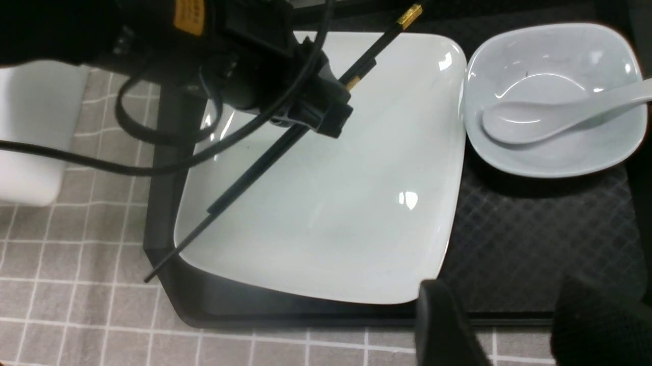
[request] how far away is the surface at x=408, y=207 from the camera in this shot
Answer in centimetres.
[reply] Its depth is about 38.4cm.
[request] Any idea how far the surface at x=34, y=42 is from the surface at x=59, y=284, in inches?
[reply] Around 13.6in.
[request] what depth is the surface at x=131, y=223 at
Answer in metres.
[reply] It's 0.454m away.
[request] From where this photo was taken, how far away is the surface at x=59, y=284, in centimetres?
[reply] I'd estimate 45.6cm.
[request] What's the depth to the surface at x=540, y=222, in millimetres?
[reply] The depth is 360mm.
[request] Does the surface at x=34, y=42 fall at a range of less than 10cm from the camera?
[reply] no
